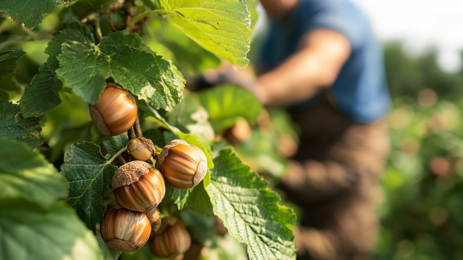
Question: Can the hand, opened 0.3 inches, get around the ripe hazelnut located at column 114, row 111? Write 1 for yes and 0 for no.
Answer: 0

